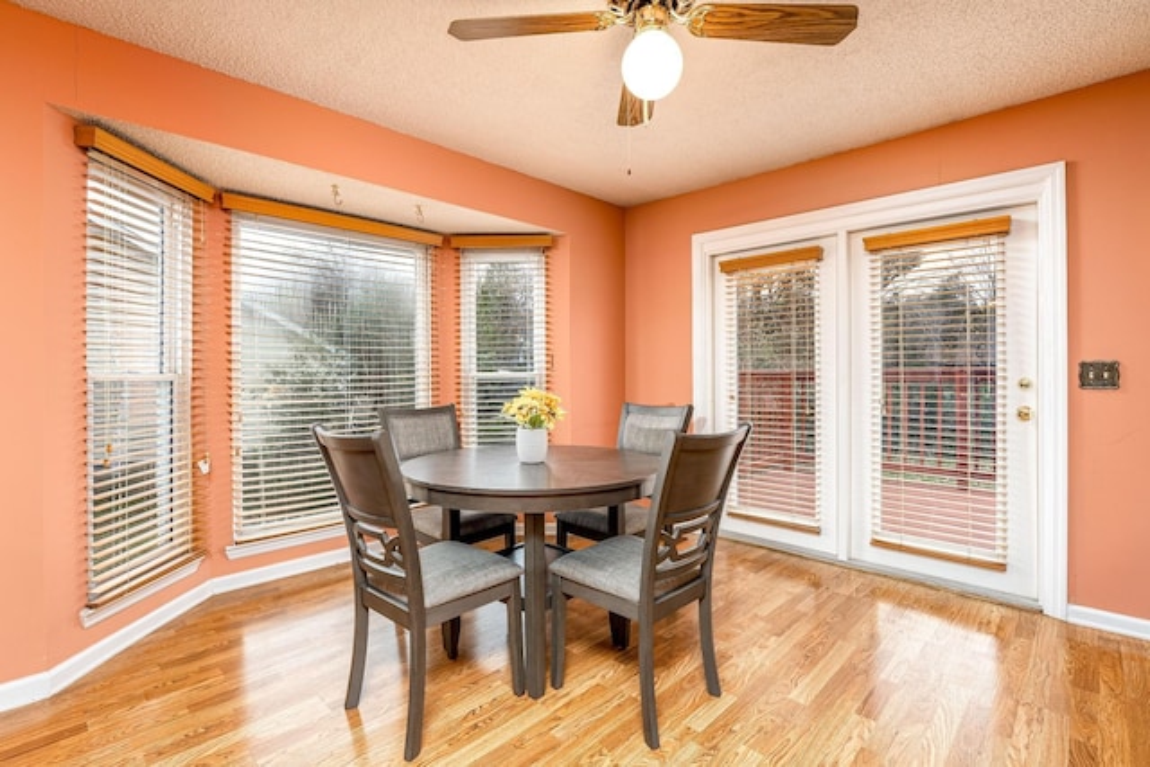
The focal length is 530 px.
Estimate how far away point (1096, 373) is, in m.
2.412
